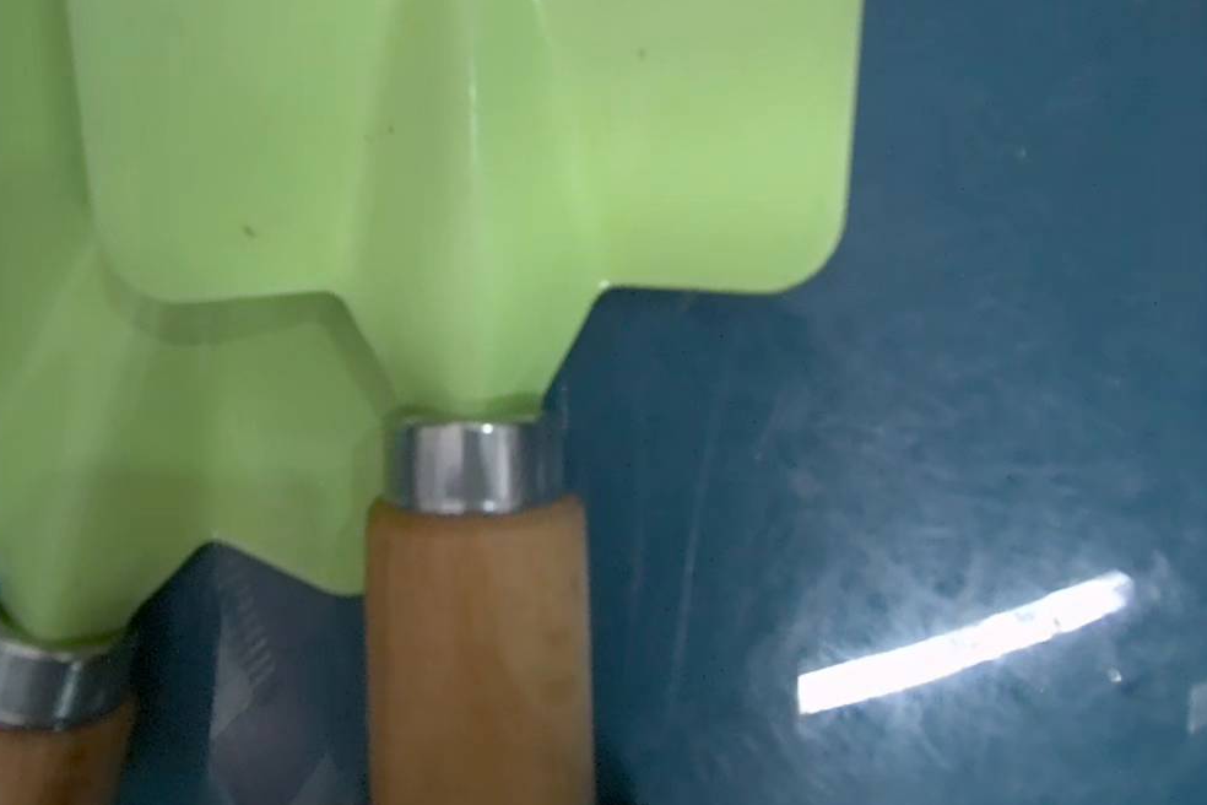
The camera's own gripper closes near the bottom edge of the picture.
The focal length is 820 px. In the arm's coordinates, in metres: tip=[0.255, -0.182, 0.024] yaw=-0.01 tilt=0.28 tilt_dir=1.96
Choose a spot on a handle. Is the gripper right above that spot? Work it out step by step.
Handle: pixel (478, 751)
Going straight down, the gripper lands at: (498, 785)
Offset right in the image ≈ 0.000 m
Offset up in the image ≈ 0.018 m
Image right, in the arm's axes = (cos(yaw), sin(yaw)) = (cos(-0.01), sin(-0.01)) = (1.000, -0.010)
Image up, in the arm's axes = (-sin(yaw), cos(yaw)) = (0.010, 1.000)
Move = offset right × image right + offset up × image up = 0.000 × (1.000, -0.010) + 0.018 × (0.010, 1.000) = (0.000, 0.018) m
New position = tip + move = (0.255, -0.182) + (0.000, 0.018) = (0.255, -0.164) m
Length of the move = √(0.000² + 0.018²) = 0.018 m
Lined up (within 0.02 m)? 0.018 < 0.02, so yes
